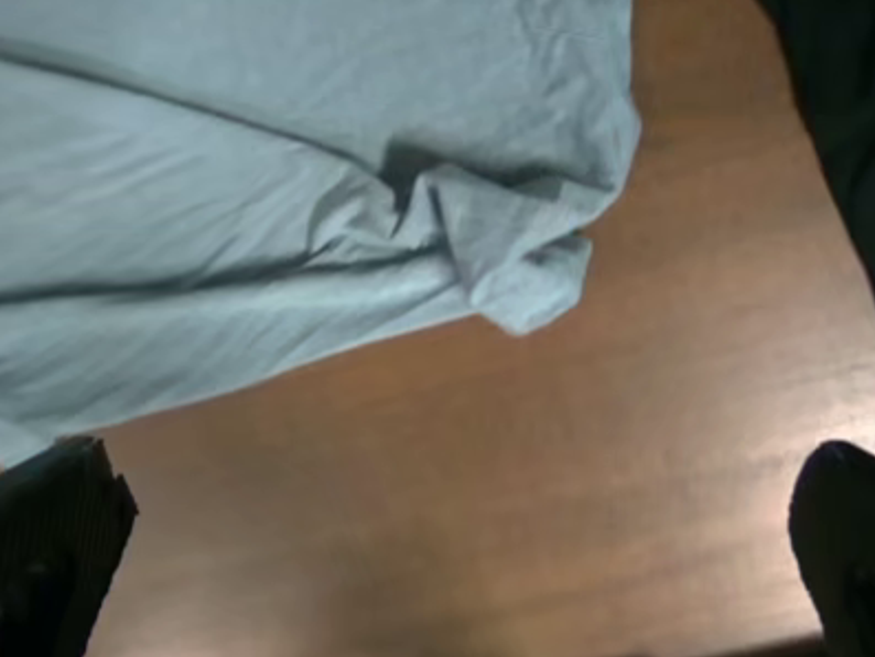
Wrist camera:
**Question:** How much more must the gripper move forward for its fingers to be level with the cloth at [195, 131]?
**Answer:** Roughly 35.2 centimeters.

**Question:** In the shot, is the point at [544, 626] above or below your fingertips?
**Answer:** Below.

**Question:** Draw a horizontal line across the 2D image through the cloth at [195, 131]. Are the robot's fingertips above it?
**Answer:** No.

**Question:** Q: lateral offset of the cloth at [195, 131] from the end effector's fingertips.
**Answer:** Left by 15.8 centimeters.

